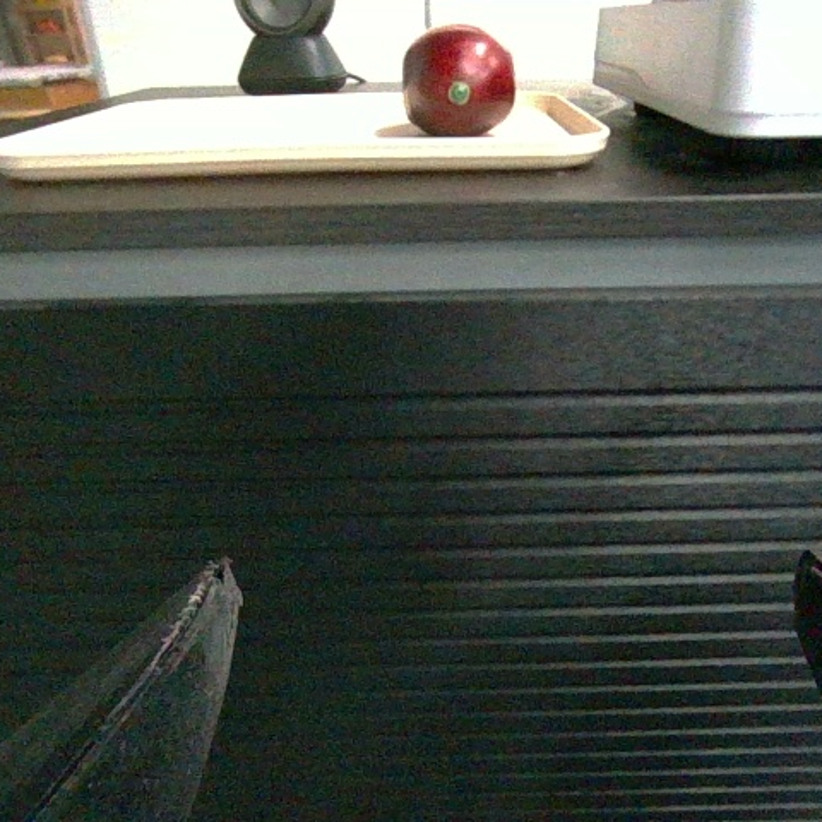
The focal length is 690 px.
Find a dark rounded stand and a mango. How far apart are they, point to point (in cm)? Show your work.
Dark rounded stand: pixel (288, 50), depth ~ 58.4 cm
Mango: pixel (459, 77), depth ~ 33.9 cm
Offset in the image plane ~ 20.7 cm
Depth offset = 58.4 - 33.9 = 24.5 cm
Straight-line distance = sqrt(offset in the image plane**2 + depth offset**2) = sqrt(20.7**2 + 24.5**2) = 32.1 cm
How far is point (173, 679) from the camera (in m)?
0.080
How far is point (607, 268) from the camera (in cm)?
27.9
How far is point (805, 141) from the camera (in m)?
0.322
